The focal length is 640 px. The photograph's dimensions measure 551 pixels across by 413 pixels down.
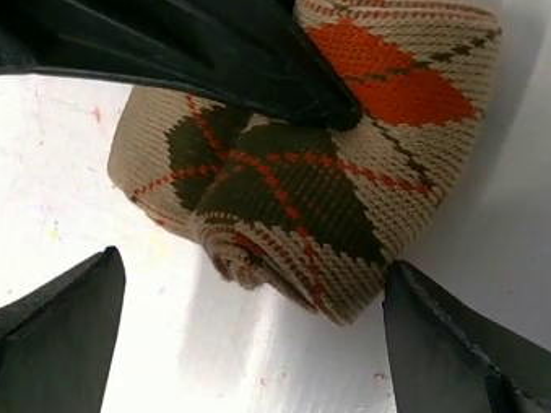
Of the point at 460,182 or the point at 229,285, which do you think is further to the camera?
the point at 229,285

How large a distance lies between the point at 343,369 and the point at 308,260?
49 mm

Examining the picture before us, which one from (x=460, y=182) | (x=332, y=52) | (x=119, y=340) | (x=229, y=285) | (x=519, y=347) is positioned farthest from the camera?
(x=119, y=340)

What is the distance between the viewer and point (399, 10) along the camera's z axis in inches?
5.07

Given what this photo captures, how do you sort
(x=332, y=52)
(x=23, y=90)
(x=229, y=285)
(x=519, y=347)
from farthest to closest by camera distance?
(x=23, y=90), (x=229, y=285), (x=332, y=52), (x=519, y=347)

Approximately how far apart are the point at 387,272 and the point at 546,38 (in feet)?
0.222

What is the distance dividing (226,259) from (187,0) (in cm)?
5.9

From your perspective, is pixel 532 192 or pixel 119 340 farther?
pixel 119 340

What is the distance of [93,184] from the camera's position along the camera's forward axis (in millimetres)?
228

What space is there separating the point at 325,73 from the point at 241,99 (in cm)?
2.2

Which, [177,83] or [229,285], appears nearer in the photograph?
[177,83]

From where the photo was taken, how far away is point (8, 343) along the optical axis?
91 millimetres

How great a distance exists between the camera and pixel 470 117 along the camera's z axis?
142mm

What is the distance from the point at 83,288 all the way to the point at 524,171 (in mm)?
103

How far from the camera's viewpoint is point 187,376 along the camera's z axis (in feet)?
0.661

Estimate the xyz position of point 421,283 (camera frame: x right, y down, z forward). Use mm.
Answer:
(29, 15, 125)

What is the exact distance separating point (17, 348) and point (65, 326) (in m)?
0.020

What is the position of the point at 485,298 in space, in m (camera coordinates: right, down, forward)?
(0.051, 0.022, 0.155)

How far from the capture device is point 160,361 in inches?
8.19

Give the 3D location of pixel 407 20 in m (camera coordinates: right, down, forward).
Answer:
(0.027, -0.038, 0.129)

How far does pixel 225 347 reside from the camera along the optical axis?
0.194m

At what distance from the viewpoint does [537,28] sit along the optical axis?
15.1cm

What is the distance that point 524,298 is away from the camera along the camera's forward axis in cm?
15.0
